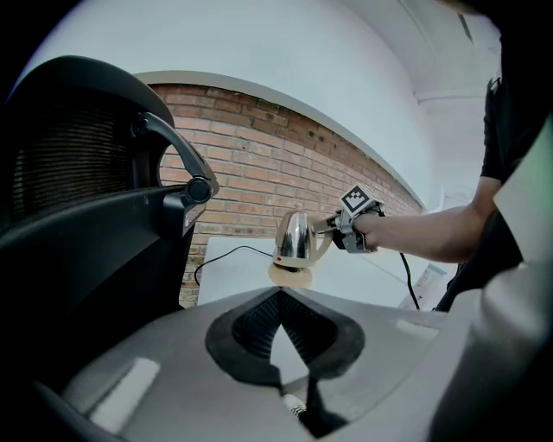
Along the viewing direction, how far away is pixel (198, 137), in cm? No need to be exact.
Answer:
46 cm
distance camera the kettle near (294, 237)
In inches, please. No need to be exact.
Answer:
15 in
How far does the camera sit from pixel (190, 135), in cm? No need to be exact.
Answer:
44 cm
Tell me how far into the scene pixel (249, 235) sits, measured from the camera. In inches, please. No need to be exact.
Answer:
27 in
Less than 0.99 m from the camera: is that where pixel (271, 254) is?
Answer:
yep
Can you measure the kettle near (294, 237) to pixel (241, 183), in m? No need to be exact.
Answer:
0.38 m
